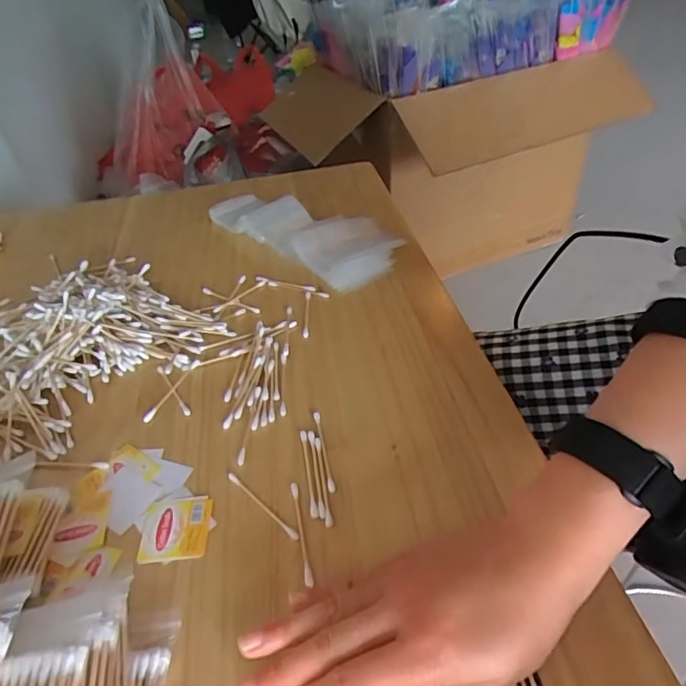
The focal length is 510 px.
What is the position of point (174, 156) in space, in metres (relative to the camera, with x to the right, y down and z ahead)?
(-0.630, -0.696, 1.923)

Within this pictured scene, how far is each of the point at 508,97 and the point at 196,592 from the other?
4.023 feet

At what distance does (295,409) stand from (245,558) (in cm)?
12.0

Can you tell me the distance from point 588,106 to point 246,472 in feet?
4.451

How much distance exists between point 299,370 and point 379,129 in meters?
0.917

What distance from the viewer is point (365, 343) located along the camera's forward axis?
0.470 meters

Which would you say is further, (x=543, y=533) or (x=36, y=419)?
(x=36, y=419)

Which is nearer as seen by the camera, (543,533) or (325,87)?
(543,533)

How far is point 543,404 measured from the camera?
432 millimetres

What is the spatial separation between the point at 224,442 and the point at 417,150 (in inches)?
37.48

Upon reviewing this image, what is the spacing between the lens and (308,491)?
34.7 cm

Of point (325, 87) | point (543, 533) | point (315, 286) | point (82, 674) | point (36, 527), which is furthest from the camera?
point (325, 87)

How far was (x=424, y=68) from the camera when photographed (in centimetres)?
123.0

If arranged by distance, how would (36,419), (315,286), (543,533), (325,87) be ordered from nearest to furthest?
(543,533), (36,419), (315,286), (325,87)

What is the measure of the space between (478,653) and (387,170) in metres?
1.086

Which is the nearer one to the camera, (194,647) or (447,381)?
(194,647)

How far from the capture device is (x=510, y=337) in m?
0.466

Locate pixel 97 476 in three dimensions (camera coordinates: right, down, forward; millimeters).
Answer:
(-176, 96, 370)

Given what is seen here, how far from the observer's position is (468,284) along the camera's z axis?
167.0 cm

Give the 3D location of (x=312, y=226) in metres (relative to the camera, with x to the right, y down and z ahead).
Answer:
(-0.036, -0.138, 0.612)

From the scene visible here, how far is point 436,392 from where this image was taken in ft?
1.356

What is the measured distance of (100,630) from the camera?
0.244 metres

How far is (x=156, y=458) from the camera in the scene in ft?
1.248
